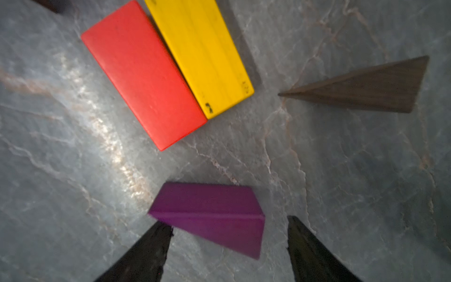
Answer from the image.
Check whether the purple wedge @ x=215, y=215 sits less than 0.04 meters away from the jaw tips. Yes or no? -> Yes.
